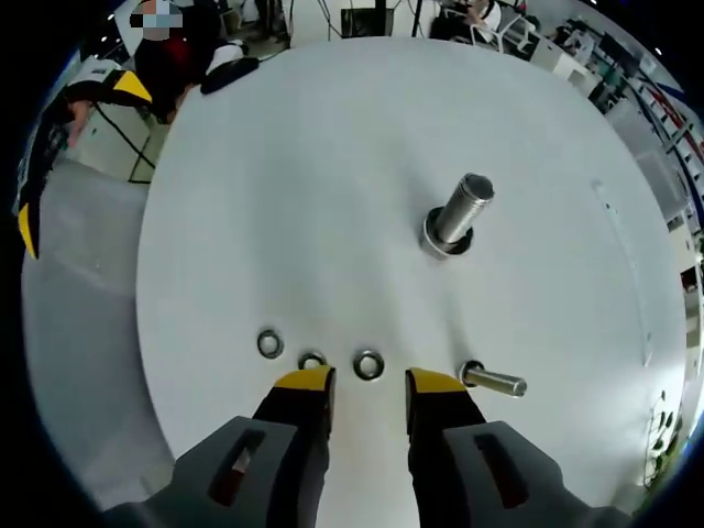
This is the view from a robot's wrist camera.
For a two-finger grasp, how wide is the washer seen at 365,354?
A) 4.7 cm
B) 1.9 cm
C) 7.4 cm
D) 3.0 cm
Answer:
B
Can you tell how far the washer seen at 365,354 is from the camera?
A) 8.8 cm
B) 13.9 cm
Answer:
B
